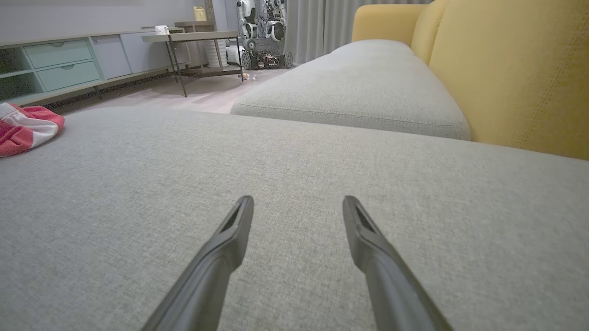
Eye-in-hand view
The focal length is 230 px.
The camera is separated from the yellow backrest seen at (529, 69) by 0.337 m.
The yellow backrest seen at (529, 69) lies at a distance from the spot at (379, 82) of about 0.284 m.
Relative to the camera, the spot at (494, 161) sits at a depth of 0.215 m.
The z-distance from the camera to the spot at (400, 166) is 0.197 m.
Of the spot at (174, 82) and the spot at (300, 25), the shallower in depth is the spot at (174, 82).
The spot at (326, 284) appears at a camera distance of 0.109 m.
